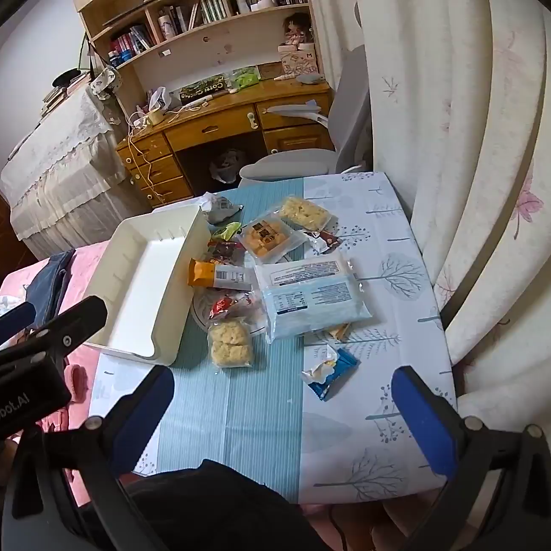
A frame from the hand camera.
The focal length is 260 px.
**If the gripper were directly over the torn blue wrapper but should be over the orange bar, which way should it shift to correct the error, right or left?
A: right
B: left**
B: left

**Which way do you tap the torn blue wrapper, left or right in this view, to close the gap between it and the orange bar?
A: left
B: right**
A: left

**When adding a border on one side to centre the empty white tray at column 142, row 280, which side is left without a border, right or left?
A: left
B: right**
B: right

